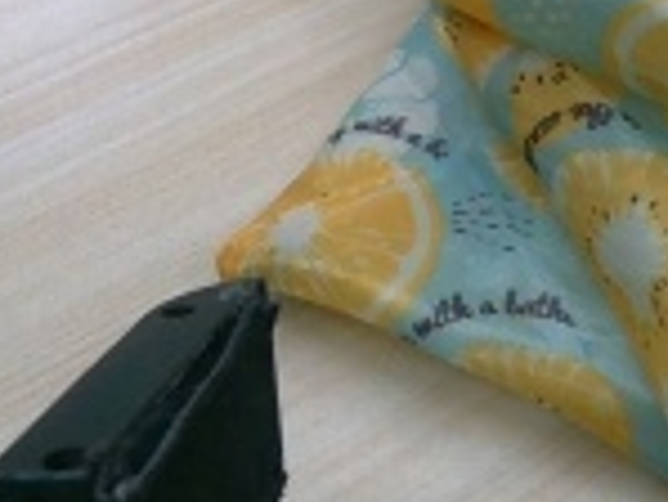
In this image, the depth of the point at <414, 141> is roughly 18.1 centimetres.
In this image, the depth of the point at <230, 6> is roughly 24.0 centimetres.
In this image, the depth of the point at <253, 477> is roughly 9.5 centimetres.
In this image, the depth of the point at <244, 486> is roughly 9.2 centimetres.
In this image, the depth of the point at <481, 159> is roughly 17.7 centimetres.
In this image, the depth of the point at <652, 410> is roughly 14.9 centimetres.
